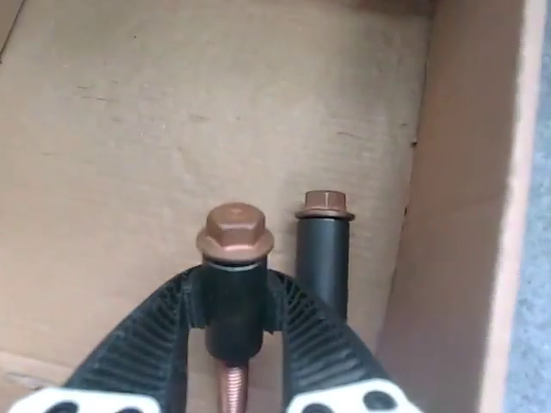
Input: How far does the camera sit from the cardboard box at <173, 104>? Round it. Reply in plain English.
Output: About 0.17 m from the camera.
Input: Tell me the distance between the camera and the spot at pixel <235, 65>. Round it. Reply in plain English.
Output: About 0.17 m.
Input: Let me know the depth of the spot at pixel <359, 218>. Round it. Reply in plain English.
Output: About 0.16 m from the camera.
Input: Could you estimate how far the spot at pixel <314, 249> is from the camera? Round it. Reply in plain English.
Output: Roughly 0.14 m from the viewpoint.
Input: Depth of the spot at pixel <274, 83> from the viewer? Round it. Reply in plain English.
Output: Approximately 0.17 m.
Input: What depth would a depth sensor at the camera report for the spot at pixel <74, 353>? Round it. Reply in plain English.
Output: Around 0.15 m.
